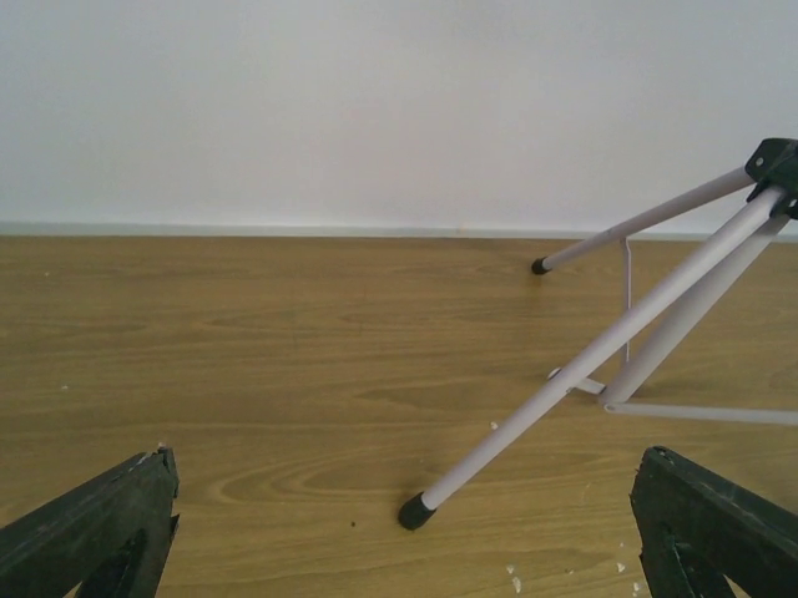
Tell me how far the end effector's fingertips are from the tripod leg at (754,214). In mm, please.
around 257mm
